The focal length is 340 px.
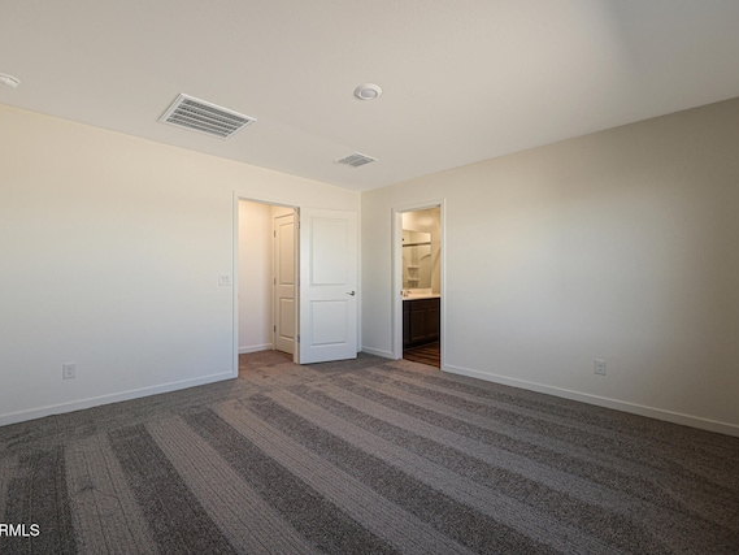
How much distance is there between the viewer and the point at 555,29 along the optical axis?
185 centimetres

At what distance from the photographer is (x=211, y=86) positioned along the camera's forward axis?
93.1 inches

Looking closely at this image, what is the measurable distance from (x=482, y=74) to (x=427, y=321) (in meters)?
4.37

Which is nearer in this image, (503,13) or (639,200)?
(503,13)

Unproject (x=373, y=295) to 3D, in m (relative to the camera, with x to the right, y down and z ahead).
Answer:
(0.05, 0.28, 5.22)

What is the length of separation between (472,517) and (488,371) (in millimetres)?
2437

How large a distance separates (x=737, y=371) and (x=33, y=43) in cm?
514

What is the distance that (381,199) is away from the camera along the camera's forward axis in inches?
202

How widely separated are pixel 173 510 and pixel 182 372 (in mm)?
2115

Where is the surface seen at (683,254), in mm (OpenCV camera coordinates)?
(2511, -187, 2794)

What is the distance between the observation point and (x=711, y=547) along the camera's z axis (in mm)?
1536

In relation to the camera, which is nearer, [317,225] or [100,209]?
[100,209]

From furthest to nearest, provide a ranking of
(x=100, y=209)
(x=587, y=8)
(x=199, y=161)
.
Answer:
(x=199, y=161) > (x=100, y=209) > (x=587, y=8)

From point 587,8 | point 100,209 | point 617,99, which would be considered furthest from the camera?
point 100,209

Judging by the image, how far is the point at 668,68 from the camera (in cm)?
221

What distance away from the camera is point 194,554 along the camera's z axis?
144 centimetres

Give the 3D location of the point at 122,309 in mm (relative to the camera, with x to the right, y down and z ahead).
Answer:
(-2337, 307, 3179)

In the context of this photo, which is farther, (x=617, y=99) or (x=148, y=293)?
(x=148, y=293)

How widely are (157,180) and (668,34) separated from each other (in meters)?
4.06

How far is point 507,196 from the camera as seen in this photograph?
3801 millimetres

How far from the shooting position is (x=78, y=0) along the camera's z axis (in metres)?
1.62

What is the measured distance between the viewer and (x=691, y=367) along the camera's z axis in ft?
9.12

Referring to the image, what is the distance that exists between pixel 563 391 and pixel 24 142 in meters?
5.24
